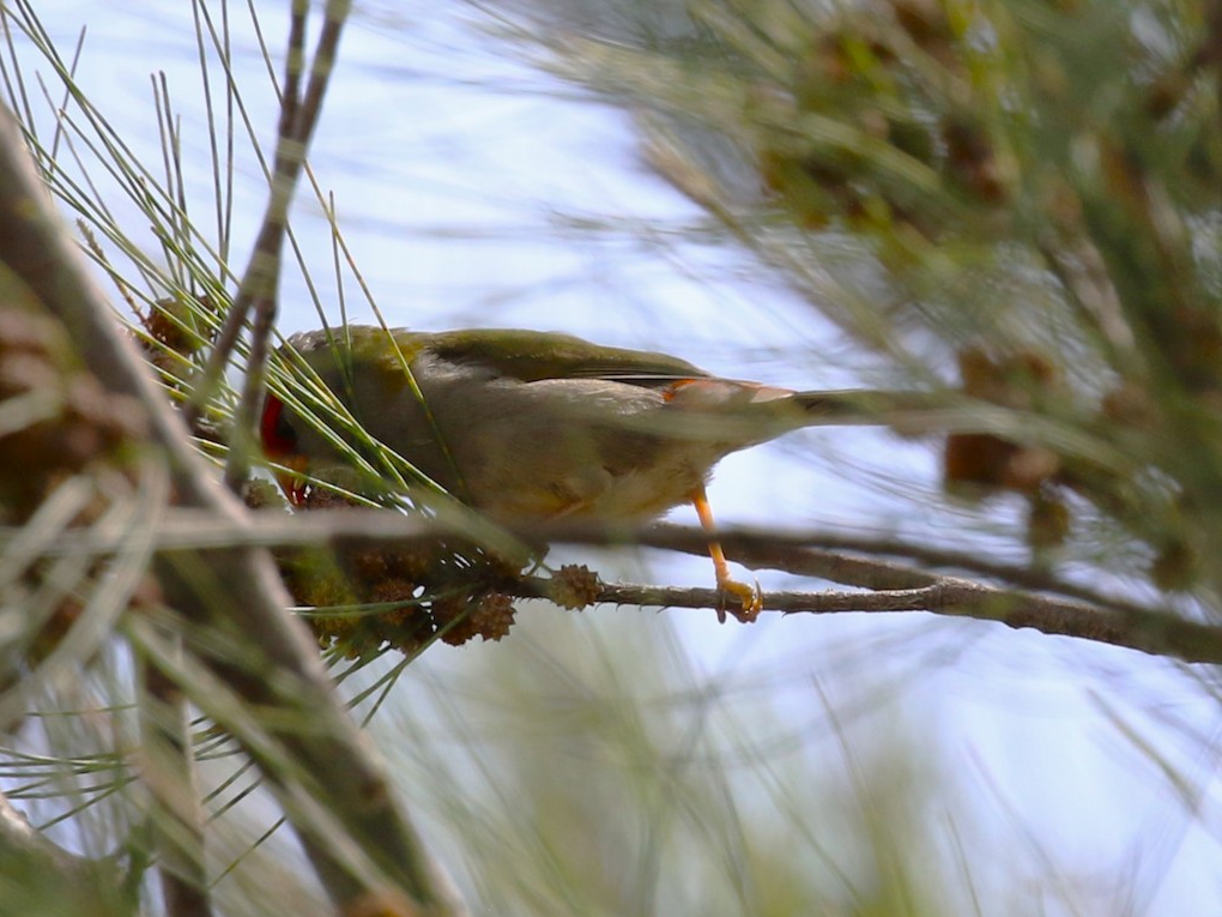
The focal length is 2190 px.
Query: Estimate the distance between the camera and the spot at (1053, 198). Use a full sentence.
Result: The z-distance from the camera to the spot at (1053, 198) is 8.4 inches.
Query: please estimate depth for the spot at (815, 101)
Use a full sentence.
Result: The camera is separated from the spot at (815, 101) by 8.8 inches.
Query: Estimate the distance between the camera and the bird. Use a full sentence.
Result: The z-distance from the camera to the bird is 14.3 inches.
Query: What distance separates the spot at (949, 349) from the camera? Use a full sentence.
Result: From the lens, the spot at (949, 349) is about 8.6 inches away.
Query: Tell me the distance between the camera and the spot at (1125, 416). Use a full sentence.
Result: The range from the camera to the spot at (1125, 416) is 8.4 inches.
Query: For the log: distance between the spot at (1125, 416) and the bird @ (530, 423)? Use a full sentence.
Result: In the real scene, the spot at (1125, 416) and the bird @ (530, 423) are separated by 6.3 inches, point to point.
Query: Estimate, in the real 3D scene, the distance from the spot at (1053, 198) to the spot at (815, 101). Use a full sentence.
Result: The straight-line distance between the spot at (1053, 198) and the spot at (815, 101) is 1.0 inches.
